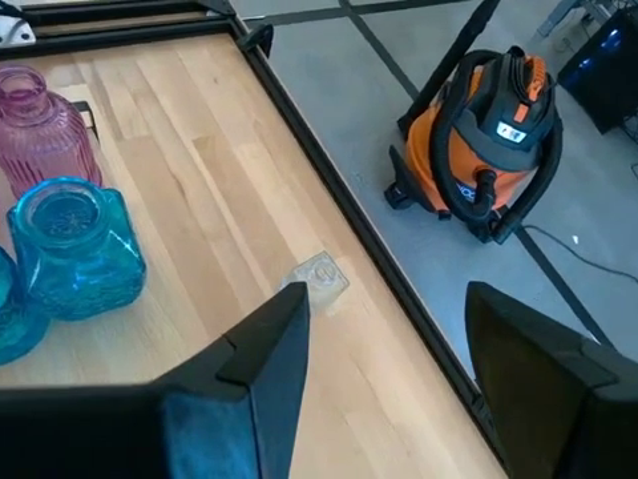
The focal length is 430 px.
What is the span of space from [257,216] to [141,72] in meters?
0.283

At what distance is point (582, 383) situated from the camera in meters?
0.059

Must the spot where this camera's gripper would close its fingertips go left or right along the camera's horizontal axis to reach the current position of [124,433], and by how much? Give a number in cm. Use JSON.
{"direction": "left", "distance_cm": 3.3}

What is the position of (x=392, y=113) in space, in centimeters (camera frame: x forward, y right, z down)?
(209.0, 36.3, -61.4)

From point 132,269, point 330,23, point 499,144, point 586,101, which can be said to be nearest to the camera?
point 132,269

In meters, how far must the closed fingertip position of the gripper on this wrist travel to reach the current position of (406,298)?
0.497

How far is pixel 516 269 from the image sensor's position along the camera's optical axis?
1870 millimetres

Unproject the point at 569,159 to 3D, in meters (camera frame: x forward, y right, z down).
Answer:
(2.384, 1.437, -0.461)

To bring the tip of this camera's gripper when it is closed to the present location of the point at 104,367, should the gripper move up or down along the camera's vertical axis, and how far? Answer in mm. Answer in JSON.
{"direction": "down", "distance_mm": 79}

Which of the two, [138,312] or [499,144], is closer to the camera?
[138,312]

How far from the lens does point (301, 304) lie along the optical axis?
0.097m

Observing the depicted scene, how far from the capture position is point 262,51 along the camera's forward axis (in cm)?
72.8

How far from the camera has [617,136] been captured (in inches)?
103.89

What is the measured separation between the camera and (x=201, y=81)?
2.203 ft

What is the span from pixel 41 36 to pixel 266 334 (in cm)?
70.6

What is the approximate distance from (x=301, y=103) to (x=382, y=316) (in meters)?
1.547

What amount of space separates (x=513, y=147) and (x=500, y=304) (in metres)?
1.575

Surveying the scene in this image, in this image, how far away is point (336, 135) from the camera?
191.5 cm

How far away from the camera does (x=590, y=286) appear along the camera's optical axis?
1.975 meters

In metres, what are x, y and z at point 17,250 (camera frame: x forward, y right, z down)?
(0.258, -0.174, 0.007)

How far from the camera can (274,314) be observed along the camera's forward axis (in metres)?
0.087

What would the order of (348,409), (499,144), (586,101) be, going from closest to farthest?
(348,409) < (499,144) < (586,101)

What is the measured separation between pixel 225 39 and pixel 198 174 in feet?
0.914

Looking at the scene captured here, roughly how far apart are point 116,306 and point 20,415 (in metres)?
0.312

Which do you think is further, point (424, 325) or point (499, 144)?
point (499, 144)

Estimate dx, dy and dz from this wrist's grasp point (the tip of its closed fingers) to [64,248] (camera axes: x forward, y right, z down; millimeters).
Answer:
(143, -160, -13)

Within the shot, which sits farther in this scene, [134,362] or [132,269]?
[134,362]
